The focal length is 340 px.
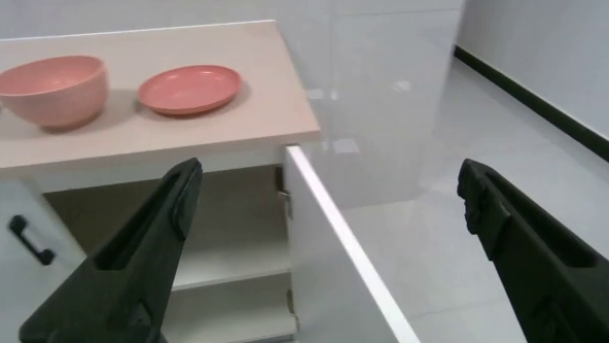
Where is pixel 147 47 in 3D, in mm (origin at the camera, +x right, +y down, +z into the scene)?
(-368, -289, 791)

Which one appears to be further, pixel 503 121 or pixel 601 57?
pixel 503 121

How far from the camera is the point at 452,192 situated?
142.1 cm

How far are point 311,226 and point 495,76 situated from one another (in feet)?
6.992

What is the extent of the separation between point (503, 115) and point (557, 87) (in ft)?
0.891

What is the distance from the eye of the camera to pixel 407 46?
106.8 centimetres

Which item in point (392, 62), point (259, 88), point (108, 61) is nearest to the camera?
point (259, 88)

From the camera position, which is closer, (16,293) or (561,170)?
(16,293)

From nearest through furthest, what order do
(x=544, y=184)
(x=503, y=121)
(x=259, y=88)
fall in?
1. (x=259, y=88)
2. (x=544, y=184)
3. (x=503, y=121)

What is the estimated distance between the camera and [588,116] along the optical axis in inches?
62.12

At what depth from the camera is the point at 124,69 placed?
685mm

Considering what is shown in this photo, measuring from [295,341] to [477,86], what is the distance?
1.892m

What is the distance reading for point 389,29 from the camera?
1021 millimetres

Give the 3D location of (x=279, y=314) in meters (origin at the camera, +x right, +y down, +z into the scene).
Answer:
(-0.071, 0.396, 0.924)

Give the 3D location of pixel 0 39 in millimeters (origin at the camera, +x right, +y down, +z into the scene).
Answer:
(-794, -344, 887)

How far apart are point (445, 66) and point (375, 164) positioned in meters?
0.444

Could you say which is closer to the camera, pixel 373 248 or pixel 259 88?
pixel 259 88

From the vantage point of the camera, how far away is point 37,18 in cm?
86.6

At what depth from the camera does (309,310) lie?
2.091 feet

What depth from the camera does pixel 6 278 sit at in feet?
1.875

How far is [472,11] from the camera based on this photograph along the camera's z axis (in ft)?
7.098

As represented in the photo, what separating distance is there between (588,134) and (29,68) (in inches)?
82.35

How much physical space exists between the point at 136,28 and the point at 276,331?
0.900m
